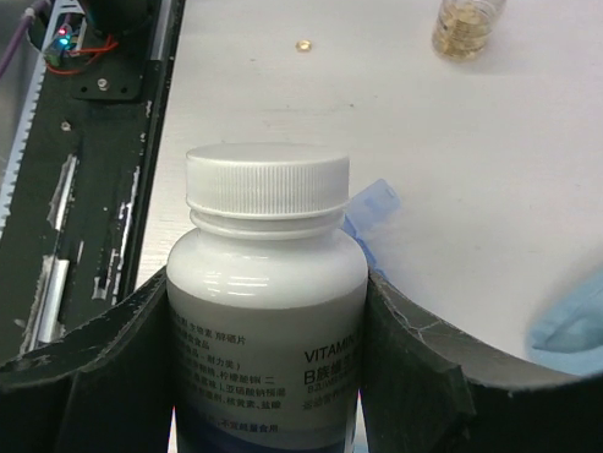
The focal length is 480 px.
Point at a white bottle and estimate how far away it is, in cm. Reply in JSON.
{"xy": [268, 280], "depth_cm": 9.7}
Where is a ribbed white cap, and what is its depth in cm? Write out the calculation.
Location: (239, 180)
Endpoints: (187, 181), (347, 181)
Apparent size = 347 - 187 = 160 px
True size: about 3.5 cm
Distance from the camera = focal length * true size / apparent size = 480 * 3.5 / 160 = 10.5 cm
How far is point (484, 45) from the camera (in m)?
0.450
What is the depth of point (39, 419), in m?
0.055
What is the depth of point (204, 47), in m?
0.474
